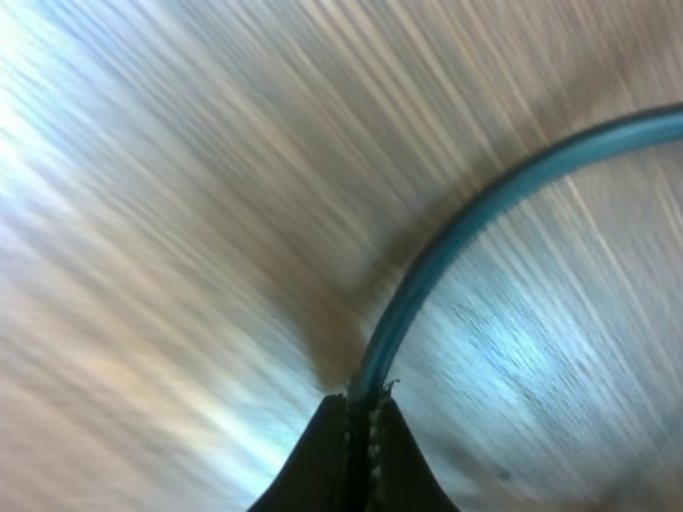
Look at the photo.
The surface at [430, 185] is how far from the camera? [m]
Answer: ~0.080 m
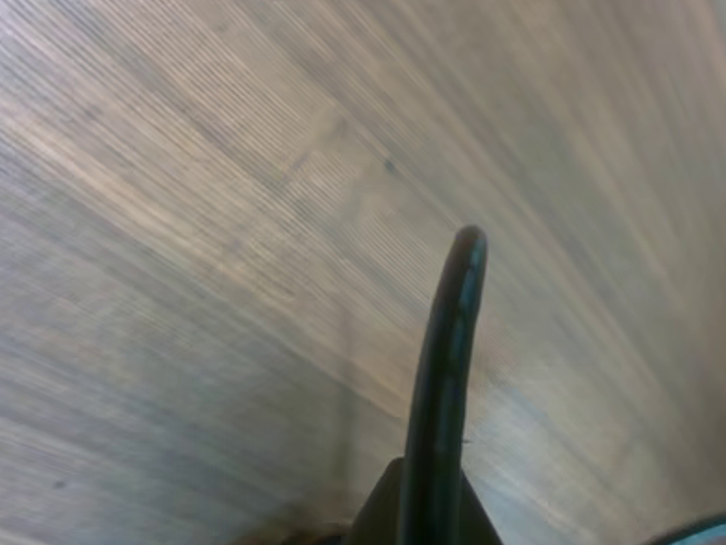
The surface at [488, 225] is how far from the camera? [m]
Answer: ~0.351 m
